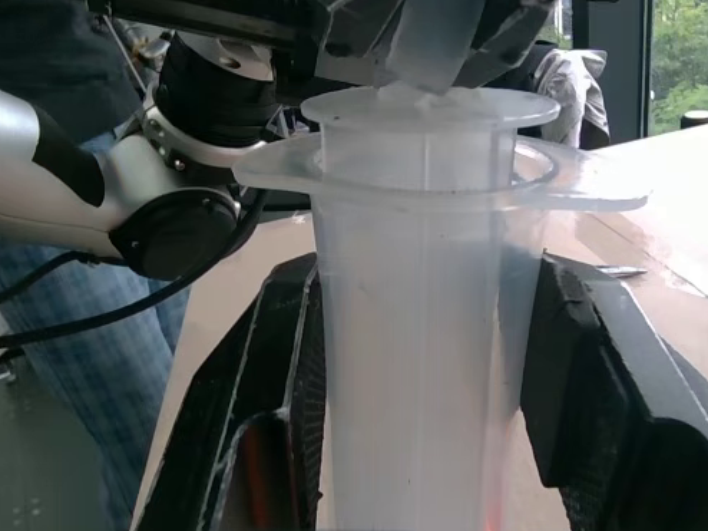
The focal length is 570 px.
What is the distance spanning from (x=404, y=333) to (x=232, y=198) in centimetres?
21.6

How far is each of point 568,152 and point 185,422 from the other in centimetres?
6.4

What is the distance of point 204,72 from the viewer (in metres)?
0.239

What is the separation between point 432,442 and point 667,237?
452 millimetres

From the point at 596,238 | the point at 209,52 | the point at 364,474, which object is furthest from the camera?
the point at 596,238

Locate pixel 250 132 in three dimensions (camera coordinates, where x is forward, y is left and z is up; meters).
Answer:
(0.262, 0.048, 0.061)

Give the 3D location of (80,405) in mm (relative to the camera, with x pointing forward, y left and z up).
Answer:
(783, 372, -190)

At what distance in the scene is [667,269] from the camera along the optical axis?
1.376 ft

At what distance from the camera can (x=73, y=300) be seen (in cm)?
67.1

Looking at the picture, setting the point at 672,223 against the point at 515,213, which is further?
the point at 672,223

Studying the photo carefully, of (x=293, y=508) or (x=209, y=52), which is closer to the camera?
(x=293, y=508)

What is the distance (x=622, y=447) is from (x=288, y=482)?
36 millimetres

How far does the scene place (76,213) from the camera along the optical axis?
0.855 feet

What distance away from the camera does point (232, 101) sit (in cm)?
24.7

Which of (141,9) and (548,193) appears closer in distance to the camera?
(548,193)

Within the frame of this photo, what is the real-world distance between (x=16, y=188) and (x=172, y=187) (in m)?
0.065

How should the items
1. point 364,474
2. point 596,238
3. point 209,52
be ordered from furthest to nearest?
point 596,238 → point 209,52 → point 364,474

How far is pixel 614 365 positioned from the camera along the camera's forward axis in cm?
6.4

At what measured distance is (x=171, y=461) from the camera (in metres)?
0.058

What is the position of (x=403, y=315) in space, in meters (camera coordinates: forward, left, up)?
(0.080, -0.007, -0.007)

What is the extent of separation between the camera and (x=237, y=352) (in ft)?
0.226

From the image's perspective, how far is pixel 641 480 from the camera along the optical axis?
6.1 cm

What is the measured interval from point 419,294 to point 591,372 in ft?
0.077
